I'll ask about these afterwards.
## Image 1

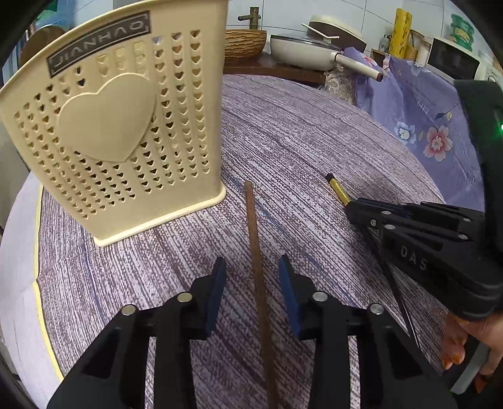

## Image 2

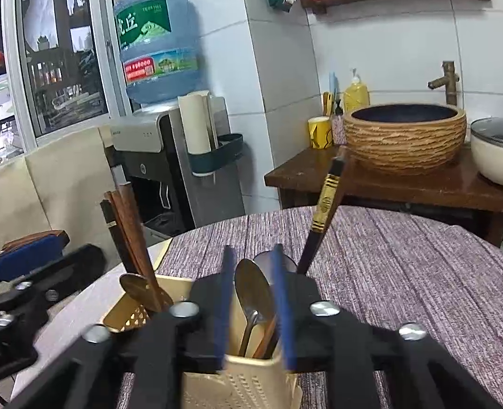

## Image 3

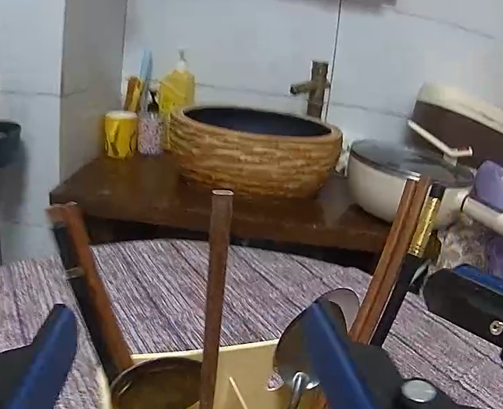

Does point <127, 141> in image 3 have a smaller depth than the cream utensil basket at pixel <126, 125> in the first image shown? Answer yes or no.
no

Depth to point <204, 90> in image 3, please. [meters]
1.163 meters

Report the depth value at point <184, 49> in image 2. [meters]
0.792 meters

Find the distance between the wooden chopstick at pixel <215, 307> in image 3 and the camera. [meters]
0.159 meters

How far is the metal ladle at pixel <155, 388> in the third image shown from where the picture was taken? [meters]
0.170 meters

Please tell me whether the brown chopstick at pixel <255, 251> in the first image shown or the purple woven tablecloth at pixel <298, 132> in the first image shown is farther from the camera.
the purple woven tablecloth

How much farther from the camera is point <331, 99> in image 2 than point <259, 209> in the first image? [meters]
0.876 meters

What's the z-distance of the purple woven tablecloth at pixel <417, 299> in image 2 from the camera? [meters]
0.332 meters

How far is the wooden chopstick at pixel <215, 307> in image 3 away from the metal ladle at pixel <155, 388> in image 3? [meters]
0.050 meters

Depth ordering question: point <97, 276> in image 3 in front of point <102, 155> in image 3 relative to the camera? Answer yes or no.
yes

